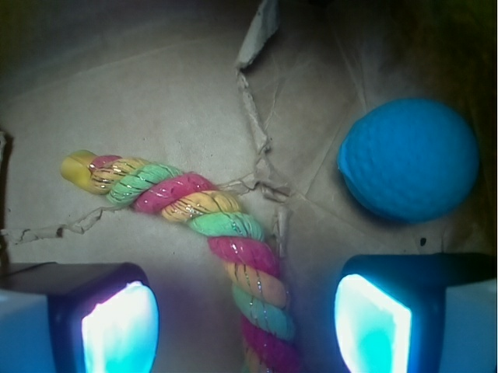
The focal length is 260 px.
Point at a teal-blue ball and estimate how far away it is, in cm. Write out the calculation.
Pixel: (408, 158)
Opposite edges: (351, 191), (472, 130)
Size in pixels = sqrt((472 - 351)^2 + (191 - 130)^2) = 136 px
Real size: about 3.9 cm
Distance from the camera = focal length * real size / size in pixels = 260 * 3.9 / 136 = 7.5 cm
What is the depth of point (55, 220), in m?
0.09
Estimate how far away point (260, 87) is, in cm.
9.9
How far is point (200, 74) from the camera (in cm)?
10.1
